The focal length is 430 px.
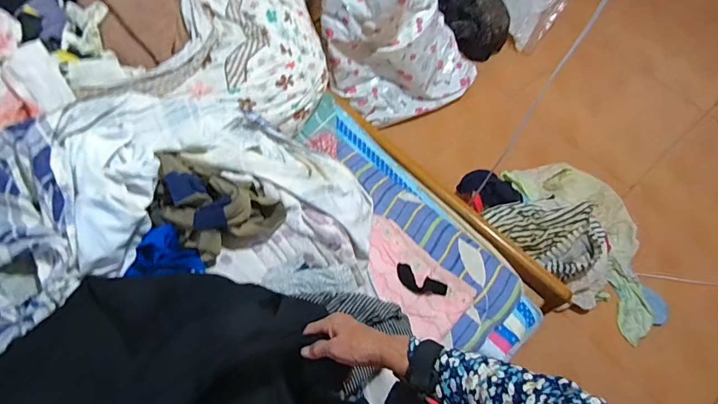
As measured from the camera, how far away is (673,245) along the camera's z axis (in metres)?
1.692

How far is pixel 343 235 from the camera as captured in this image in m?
0.767

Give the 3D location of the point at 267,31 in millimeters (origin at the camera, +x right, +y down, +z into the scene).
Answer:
(-216, -402, 1011)

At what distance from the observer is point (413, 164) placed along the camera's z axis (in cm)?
112.2

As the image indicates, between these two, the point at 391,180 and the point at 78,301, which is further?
the point at 391,180

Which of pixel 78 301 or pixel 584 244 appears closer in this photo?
pixel 78 301

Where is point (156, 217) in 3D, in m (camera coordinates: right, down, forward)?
(-0.327, 0.025, 0.691)

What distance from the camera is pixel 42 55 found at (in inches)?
30.82

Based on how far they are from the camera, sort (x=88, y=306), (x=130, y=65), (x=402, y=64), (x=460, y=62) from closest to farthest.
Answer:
(x=88, y=306) → (x=130, y=65) → (x=402, y=64) → (x=460, y=62)

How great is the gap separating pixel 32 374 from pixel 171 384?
17.8 centimetres

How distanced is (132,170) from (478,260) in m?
0.721

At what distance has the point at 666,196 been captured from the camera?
172.1 centimetres

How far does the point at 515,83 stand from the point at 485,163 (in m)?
0.464

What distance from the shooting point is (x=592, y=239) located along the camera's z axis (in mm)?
1309

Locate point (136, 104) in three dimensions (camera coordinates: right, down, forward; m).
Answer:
(-0.420, -0.184, 0.806)

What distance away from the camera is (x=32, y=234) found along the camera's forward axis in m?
0.646

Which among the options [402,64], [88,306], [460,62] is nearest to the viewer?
[88,306]

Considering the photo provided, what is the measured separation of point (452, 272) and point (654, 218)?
1.225 metres

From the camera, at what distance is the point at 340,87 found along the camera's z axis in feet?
5.440

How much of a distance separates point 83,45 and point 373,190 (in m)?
0.681

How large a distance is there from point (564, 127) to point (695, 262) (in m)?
0.730

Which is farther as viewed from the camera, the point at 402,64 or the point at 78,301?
the point at 402,64

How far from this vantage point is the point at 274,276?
2.358 feet
